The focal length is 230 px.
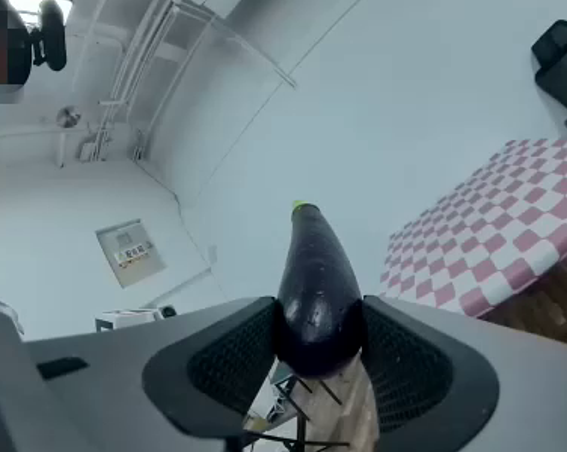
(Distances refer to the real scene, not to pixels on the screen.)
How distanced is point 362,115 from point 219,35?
1271 millimetres

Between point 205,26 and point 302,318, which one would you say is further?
point 205,26

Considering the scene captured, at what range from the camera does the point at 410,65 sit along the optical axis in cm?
88.9

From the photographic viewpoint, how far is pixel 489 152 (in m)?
0.845

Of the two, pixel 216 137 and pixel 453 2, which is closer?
pixel 453 2

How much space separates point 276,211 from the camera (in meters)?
1.566

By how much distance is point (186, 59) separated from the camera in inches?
60.39

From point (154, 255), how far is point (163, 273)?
0.634 feet

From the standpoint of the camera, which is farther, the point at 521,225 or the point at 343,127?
the point at 343,127

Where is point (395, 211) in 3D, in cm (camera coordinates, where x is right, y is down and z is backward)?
(63.6, -6.8, -119.1)

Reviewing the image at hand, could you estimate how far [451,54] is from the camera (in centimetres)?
76.5

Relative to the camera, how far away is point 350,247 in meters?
1.395

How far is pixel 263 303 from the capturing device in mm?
106

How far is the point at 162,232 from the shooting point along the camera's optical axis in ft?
7.430

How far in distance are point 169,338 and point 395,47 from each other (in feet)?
4.678

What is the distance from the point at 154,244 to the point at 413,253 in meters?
2.231

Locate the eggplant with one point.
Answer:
(318, 293)

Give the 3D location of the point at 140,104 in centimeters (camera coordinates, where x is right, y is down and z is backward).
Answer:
(-130.3, -101.0, -171.0)
